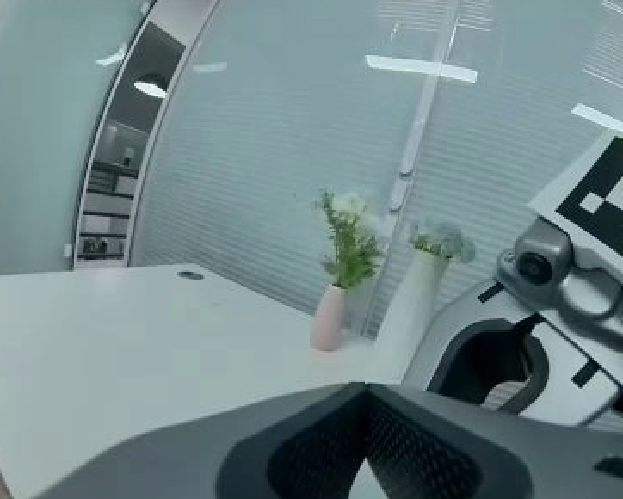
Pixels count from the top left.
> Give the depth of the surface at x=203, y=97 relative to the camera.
96.8 cm
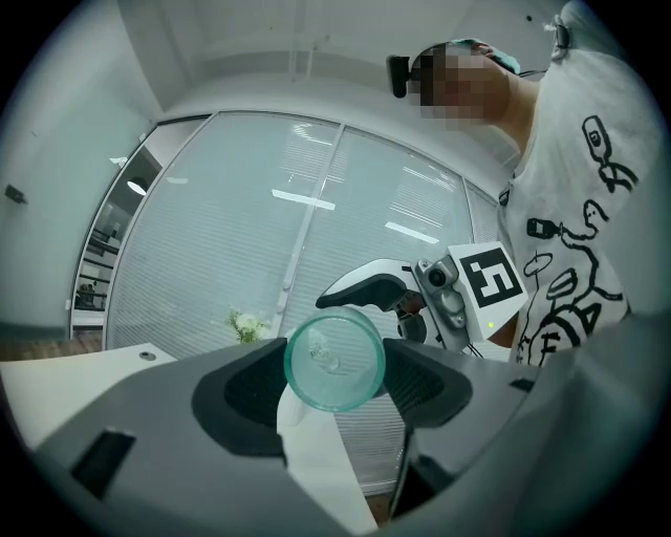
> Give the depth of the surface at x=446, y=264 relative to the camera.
13.6 cm
